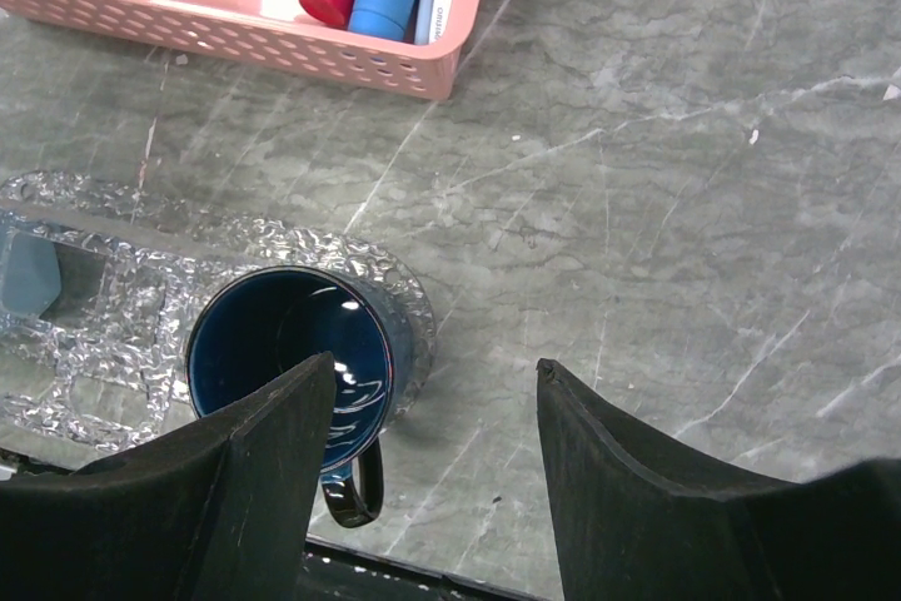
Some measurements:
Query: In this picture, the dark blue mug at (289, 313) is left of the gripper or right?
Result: left
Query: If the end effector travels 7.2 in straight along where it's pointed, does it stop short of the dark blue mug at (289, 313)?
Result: no
